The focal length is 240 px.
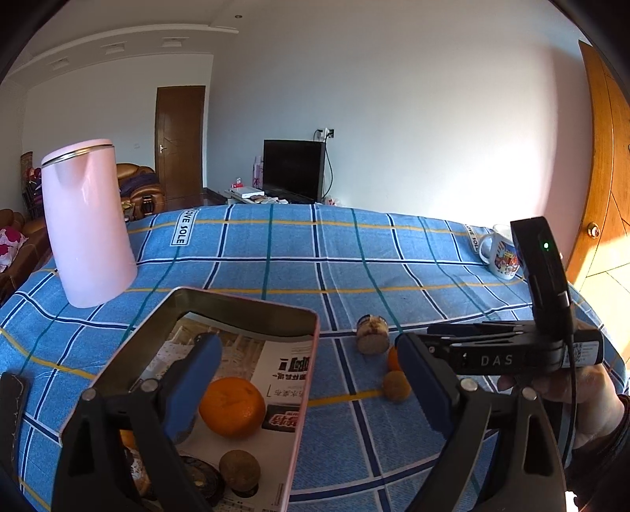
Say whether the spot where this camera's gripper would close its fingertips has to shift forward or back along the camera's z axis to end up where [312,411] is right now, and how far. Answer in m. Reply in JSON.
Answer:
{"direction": "forward", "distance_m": 0.037}

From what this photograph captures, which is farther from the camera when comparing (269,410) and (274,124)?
(274,124)

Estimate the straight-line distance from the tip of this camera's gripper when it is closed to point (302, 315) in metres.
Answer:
0.084

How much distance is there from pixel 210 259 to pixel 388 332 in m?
0.279

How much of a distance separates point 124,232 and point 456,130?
55.19 inches

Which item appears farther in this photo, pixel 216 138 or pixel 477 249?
pixel 216 138

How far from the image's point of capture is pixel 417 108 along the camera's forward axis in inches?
40.89

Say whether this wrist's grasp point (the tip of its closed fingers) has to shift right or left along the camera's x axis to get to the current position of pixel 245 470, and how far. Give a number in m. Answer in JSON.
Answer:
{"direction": "left", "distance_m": 0.037}

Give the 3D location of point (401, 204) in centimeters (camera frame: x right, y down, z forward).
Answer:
(56.1, -38.9, 134.4)

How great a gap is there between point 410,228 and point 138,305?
1.588 feet

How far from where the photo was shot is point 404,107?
1.098m

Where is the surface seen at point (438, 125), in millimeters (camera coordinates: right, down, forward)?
(703, -777, 993)

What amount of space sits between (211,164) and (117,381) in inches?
167.31

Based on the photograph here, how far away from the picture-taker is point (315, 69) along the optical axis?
1.459m

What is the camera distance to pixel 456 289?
1.121ft

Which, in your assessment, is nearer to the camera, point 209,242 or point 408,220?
point 209,242

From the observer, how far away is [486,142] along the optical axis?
82.3 cm

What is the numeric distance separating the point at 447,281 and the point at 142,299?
46.5 centimetres

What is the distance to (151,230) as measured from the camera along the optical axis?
0.376m

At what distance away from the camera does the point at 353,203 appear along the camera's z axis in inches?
64.09

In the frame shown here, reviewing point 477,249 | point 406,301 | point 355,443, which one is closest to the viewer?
point 355,443

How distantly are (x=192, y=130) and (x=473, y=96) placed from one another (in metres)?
4.188

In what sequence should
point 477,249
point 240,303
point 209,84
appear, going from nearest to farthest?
point 240,303 → point 477,249 → point 209,84

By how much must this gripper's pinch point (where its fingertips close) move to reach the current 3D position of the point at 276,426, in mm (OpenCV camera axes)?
(-23, 82, 21)

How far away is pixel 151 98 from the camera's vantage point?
252.8cm

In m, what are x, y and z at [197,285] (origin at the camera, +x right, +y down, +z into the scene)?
(-0.150, 0.022, 0.303)

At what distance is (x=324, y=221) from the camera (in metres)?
0.428
